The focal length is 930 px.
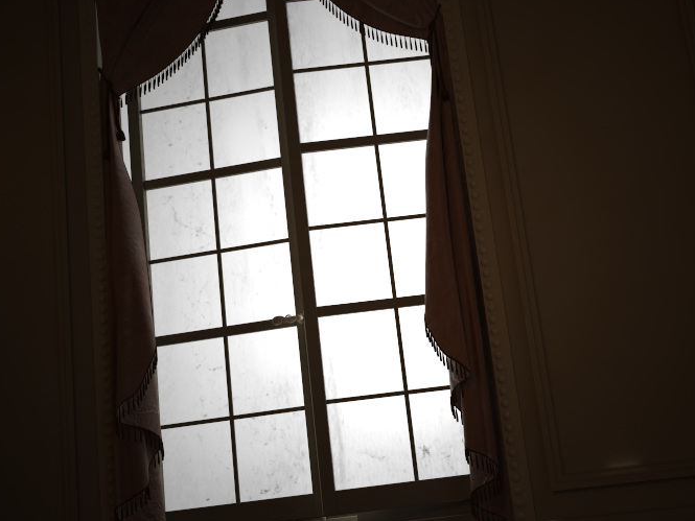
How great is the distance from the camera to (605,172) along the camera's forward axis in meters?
2.90

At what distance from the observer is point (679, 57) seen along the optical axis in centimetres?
282

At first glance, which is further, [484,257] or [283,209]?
[283,209]

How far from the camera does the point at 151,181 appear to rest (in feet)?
12.0

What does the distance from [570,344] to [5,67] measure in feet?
7.51

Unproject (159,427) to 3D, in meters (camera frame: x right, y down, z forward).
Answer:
(-0.64, 0.57, 3.20)

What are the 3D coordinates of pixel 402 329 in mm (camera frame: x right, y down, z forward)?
(197, 244, 3276)

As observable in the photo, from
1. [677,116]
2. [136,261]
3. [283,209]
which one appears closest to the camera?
[677,116]

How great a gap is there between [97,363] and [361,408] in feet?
3.03

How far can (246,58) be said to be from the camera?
3.71m

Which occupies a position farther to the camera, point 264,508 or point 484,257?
point 264,508

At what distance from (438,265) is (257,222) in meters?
0.85

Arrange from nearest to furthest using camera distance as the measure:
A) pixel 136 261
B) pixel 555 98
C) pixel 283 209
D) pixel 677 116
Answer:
pixel 677 116 → pixel 555 98 → pixel 136 261 → pixel 283 209

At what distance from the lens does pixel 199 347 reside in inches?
137

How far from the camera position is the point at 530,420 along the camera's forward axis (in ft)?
9.48

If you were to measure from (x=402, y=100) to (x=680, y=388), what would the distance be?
148 centimetres

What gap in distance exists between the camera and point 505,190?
3.03 m

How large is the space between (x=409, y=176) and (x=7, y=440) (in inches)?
65.4

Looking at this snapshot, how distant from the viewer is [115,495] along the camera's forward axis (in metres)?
3.06

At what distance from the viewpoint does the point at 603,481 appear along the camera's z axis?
8.96ft

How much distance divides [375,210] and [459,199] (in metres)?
0.41

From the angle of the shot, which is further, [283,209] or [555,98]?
[283,209]

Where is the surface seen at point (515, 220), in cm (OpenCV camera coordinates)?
(55, -13, 300)
